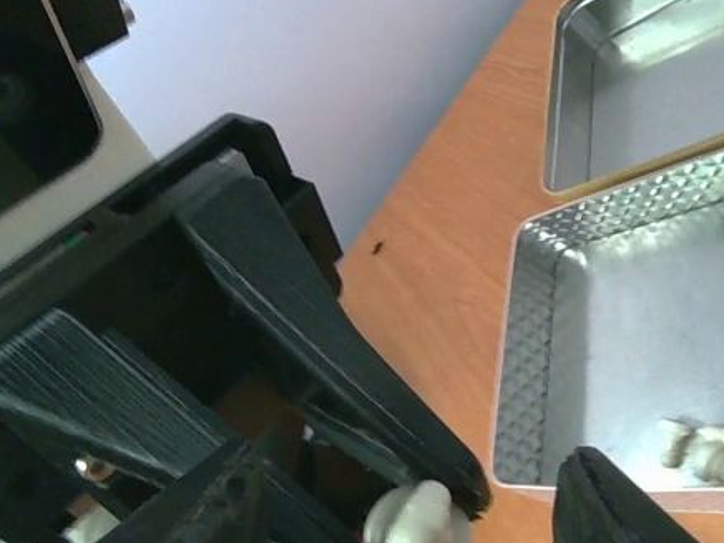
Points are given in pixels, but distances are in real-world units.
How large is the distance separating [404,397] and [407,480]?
16 millimetres

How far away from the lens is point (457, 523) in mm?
104

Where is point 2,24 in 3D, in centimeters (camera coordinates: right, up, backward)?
(-5.5, 3.8, -10.1)

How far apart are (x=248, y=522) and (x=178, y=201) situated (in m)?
0.08

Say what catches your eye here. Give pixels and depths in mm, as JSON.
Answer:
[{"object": "knight", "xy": [419, 540], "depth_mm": 96}]

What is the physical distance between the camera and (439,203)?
1.980ft

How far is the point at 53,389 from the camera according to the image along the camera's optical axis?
11.6 centimetres

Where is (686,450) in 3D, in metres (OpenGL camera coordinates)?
(0.164, -0.090, -0.318)

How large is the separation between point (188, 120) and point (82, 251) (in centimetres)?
54.5

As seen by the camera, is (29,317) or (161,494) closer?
(161,494)

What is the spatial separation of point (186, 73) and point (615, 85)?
1.295ft

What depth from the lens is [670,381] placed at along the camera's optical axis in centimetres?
34.6

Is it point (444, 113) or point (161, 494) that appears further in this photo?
point (444, 113)

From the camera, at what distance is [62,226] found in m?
0.15

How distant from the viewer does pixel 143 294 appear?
0.14 m

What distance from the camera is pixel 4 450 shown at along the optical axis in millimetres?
139

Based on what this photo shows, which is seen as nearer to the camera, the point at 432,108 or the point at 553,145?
the point at 553,145

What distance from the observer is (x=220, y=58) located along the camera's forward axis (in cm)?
63.2
